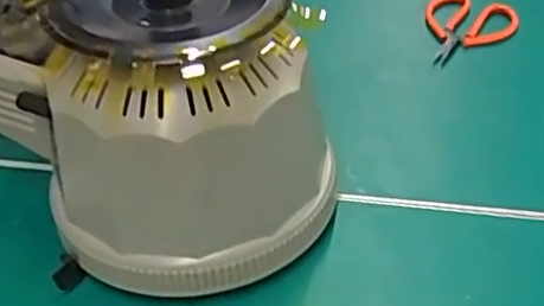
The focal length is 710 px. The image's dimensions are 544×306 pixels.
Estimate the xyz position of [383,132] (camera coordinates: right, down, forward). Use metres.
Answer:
(0.080, -0.015, 0.502)

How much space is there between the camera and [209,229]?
407 mm

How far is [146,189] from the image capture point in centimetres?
40.2

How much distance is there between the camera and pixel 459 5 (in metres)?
0.66

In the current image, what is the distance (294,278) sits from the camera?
413mm

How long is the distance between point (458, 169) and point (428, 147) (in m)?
0.03

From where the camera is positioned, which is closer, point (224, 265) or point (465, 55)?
point (224, 265)

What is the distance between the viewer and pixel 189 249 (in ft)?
1.34

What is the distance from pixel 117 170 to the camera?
15.73 inches

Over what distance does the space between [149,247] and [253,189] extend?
0.06 m

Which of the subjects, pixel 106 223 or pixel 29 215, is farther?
pixel 29 215

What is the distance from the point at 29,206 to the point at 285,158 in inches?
6.62

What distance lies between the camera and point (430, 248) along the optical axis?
0.42m

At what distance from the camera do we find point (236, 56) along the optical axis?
330mm

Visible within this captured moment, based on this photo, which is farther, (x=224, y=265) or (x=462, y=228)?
(x=462, y=228)

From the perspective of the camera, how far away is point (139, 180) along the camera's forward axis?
0.40m

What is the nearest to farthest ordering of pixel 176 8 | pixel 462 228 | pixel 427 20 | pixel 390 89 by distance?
pixel 176 8, pixel 462 228, pixel 390 89, pixel 427 20

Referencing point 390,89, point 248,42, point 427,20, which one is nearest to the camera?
point 248,42

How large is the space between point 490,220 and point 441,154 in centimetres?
8.4

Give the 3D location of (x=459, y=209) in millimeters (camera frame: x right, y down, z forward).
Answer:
(119, 36, 441)

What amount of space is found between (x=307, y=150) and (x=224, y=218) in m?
0.06

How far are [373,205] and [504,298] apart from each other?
0.341 feet

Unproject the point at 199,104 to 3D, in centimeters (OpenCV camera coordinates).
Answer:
(-3.2, -2.3, 35.0)
